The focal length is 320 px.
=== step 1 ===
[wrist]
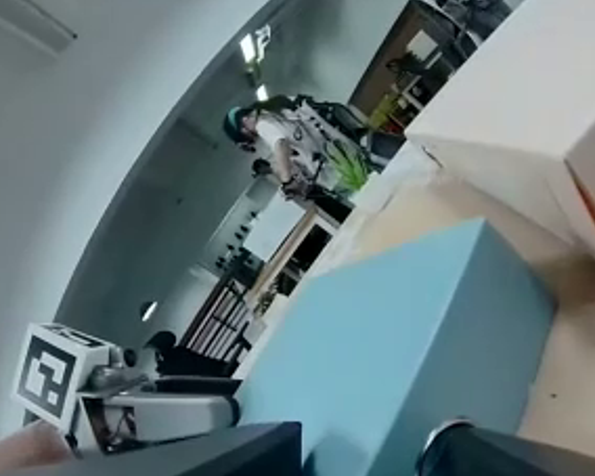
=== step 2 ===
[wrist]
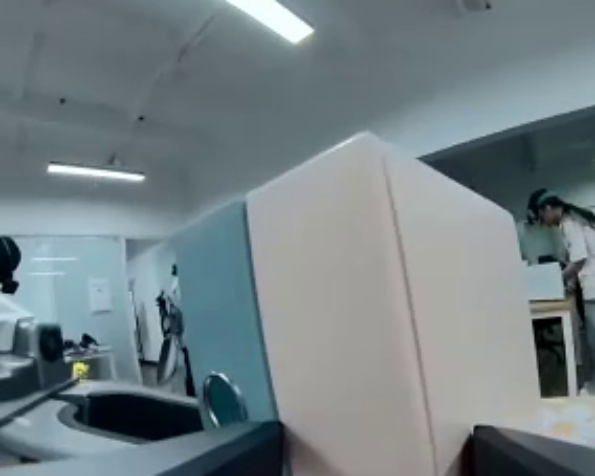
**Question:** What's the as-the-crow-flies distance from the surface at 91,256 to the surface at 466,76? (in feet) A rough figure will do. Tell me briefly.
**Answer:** Just about 17 ft.

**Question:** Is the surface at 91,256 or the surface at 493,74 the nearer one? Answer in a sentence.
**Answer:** The surface at 493,74 is closer.

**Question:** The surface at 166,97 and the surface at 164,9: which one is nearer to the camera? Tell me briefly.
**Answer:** The surface at 164,9, it seems.

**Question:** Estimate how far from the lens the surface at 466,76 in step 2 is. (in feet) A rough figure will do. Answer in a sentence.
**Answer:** I'd estimate 8 ft.

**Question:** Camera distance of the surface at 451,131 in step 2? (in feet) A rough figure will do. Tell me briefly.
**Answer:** About 8 ft from the camera.

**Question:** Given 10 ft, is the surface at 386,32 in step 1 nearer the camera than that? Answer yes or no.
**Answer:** No.

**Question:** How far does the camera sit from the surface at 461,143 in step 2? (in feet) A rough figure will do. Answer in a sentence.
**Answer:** It's 8 ft away.

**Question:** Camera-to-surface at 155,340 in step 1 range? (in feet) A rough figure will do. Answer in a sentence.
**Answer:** Its depth is about 7 ft.

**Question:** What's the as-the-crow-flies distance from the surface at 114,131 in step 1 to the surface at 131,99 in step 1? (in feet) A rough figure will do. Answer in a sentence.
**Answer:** The distance is about 1 ft.

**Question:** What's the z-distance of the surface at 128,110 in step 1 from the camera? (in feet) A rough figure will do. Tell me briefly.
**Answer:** Approximately 8 ft.

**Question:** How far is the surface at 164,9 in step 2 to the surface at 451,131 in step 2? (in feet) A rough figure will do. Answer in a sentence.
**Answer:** That's roughly 9 ft.

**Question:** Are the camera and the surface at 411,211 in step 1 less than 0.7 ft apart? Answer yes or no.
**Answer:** No.

